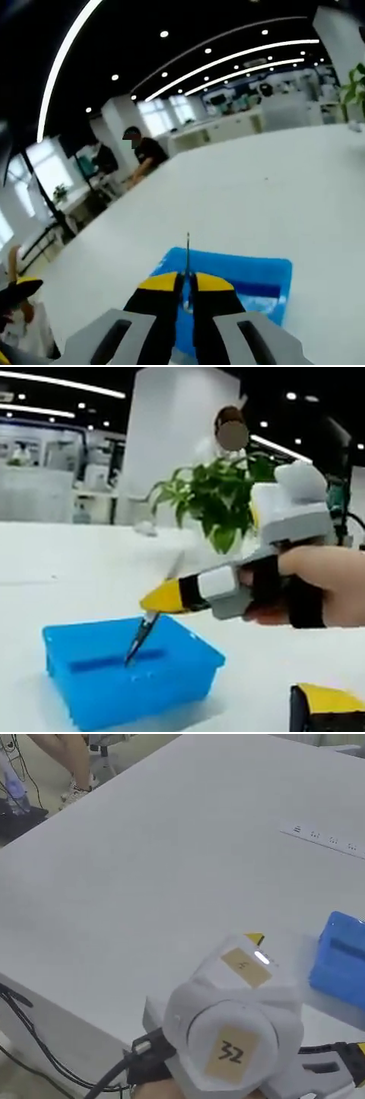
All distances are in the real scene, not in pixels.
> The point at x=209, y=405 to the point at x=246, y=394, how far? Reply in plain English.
The Euclidean distance from the point at x=209, y=405 to the point at x=246, y=394 measures 100 centimeters.
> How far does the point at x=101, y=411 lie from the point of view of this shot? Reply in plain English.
From where the picture was taken, the point at x=101, y=411 is about 472 centimeters away.
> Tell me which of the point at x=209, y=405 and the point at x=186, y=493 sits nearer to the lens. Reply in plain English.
The point at x=209, y=405 and the point at x=186, y=493 differ in depth, and the closer of them is the point at x=186, y=493.
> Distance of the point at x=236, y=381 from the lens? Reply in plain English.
The point at x=236, y=381 lies at roughly 349 centimeters from the camera.
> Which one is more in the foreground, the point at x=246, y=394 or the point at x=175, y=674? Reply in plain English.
Weighing the point at x=246, y=394 against the point at x=175, y=674 for camera distance, the nearer is the point at x=175, y=674.
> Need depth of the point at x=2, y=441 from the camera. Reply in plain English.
From the lens, the point at x=2, y=441 is about 414 centimeters away.
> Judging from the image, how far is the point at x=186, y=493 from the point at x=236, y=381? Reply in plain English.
Measured in 3D, the distance from the point at x=186, y=493 to the point at x=236, y=381 is 341 centimeters.
